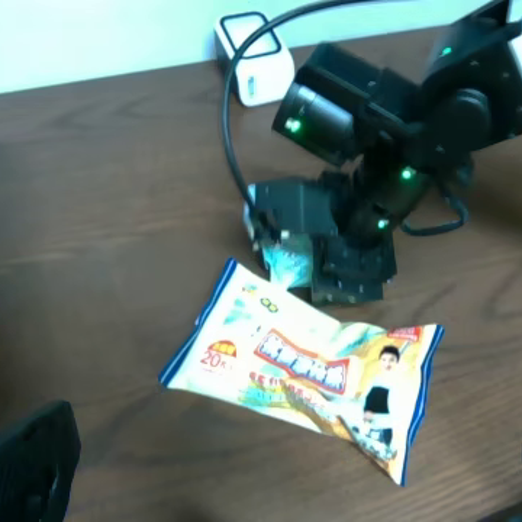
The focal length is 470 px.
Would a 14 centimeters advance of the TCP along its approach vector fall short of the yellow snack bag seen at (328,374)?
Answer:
Yes.
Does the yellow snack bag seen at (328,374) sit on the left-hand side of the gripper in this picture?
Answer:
No.
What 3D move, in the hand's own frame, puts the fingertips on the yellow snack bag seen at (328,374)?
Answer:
2.6 centimeters right, 20.0 centimeters down and 25.7 centimeters forward.
